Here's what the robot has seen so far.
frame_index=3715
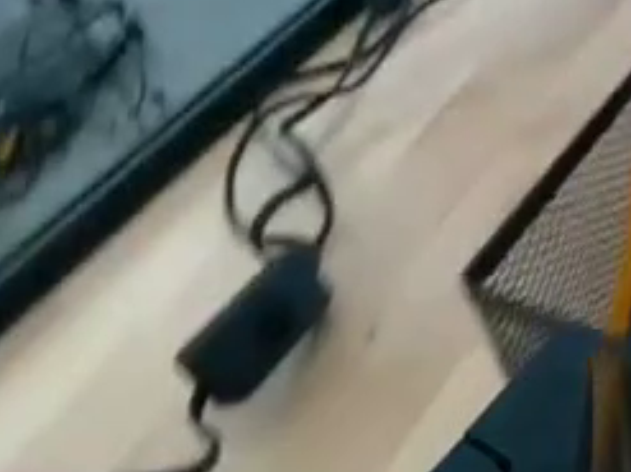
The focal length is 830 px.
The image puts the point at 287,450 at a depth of two hundred seventy-five millimetres.
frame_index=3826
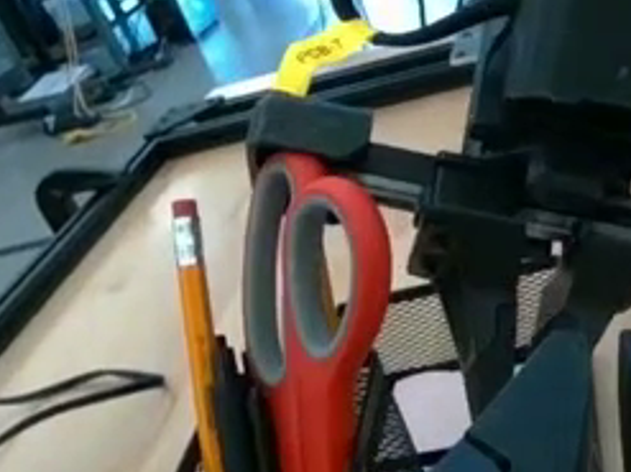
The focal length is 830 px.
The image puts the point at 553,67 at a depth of two hundred three millimetres.
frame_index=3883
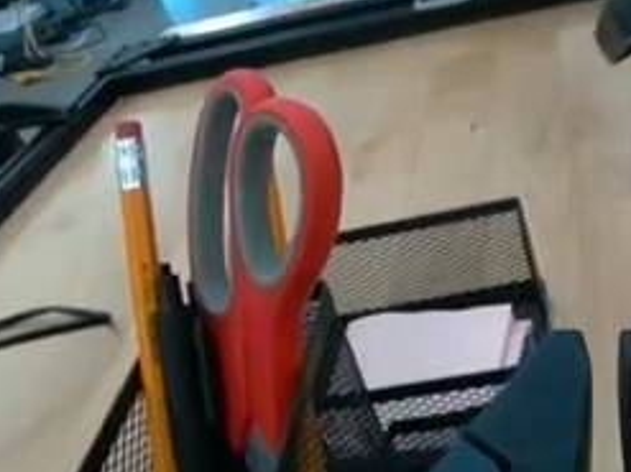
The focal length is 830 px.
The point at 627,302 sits three hundred thirty-two millimetres from the camera.
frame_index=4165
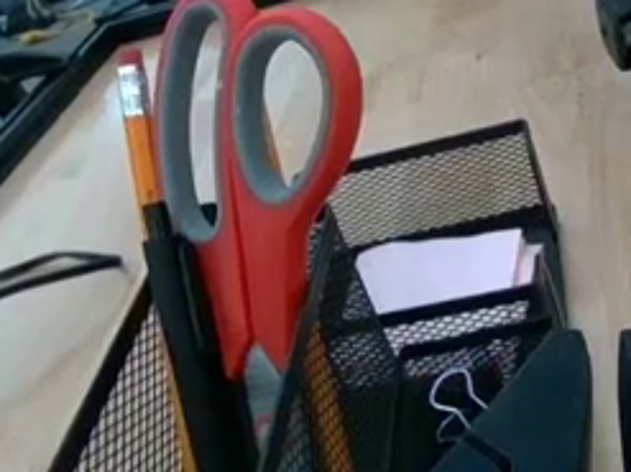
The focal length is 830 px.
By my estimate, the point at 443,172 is four hundred twelve millimetres from the camera.
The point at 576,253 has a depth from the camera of three hundred twenty-seven millimetres.
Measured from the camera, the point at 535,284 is two hundred seventy-four millimetres away.
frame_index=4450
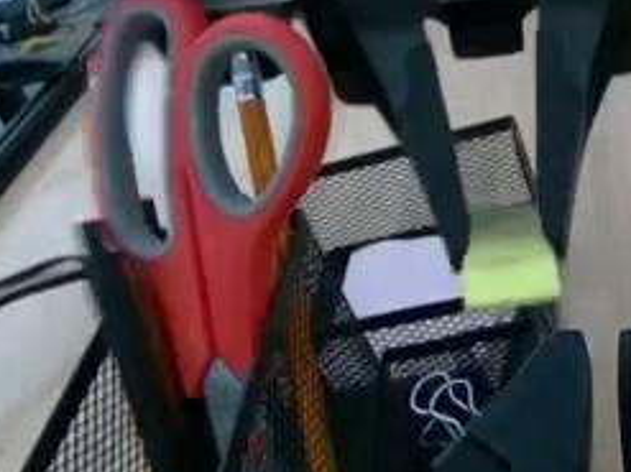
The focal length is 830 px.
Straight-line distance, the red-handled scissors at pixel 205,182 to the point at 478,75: two hundred ninety-six millimetres.
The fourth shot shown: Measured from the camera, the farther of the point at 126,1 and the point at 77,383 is the point at 126,1.
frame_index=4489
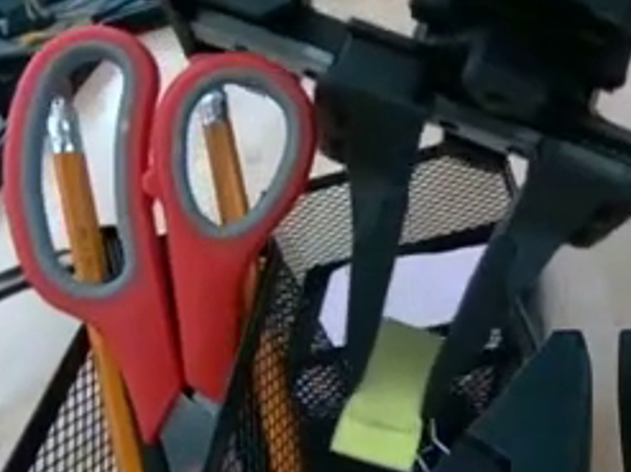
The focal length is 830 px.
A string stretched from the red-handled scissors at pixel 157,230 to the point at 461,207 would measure one hundred eighty millimetres.
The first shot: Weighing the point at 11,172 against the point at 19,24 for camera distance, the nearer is the point at 11,172.
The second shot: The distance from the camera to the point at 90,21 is four thousand two hundred twenty millimetres.
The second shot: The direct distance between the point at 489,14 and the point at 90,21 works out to four thousand two hundred twenty-nine millimetres.
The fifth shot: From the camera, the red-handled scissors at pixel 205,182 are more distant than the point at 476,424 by one hundred twenty-nine millimetres.
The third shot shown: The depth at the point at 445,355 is three hundred nineteen millimetres.
